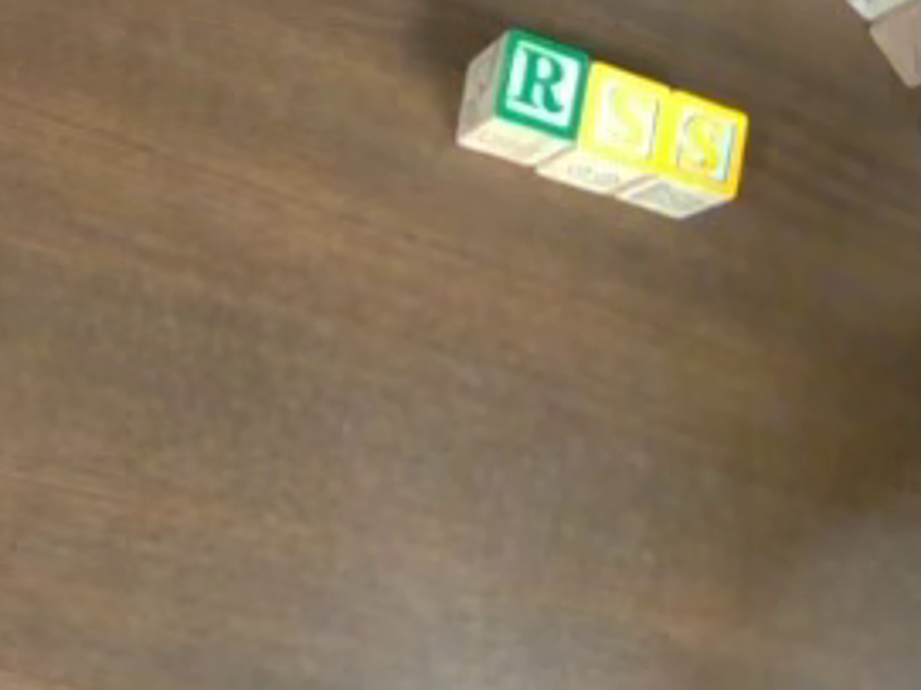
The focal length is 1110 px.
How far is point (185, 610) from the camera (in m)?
0.34
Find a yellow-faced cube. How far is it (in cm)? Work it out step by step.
Pixel: (627, 103)
Endpoints: (590, 187), (629, 71)
Size in the image = sqrt((629 - 590)**2 + (187 - 71)**2) = 122 px
Physical size ~ 3.9 cm
Depth = focal length * physical size / size in the image = 1110 * 3.9 / 122 = 35.5 cm
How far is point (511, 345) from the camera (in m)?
0.38
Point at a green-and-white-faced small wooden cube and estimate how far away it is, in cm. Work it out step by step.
Pixel: (521, 117)
Endpoints: (505, 159), (542, 39)
Size in the image = sqrt((542 - 505)**2 + (159 - 39)**2) = 126 px
Physical size ~ 4.0 cm
Depth = focal length * physical size / size in the image = 1110 * 4.0 / 126 = 35.2 cm
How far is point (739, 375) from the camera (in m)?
0.40
